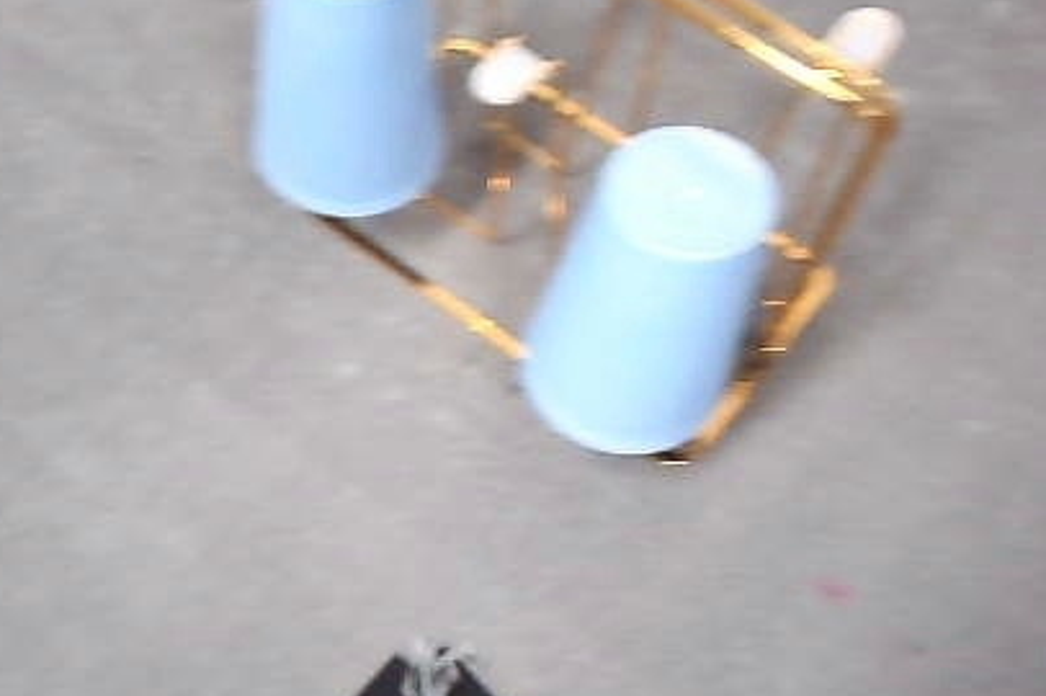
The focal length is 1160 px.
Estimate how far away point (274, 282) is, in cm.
53.0
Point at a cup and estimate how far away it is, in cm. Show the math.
Pixel: (349, 112)
Opposite edges: (258, 51), (431, 51)
Apparent span = 431 - 258 = 173 px
Actual span ≈ 6.5 cm
Depth = focal length · actual span / apparent span = 1160 · 6.5 / 173 = 43.6 cm
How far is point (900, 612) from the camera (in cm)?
47.1
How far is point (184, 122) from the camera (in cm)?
56.6
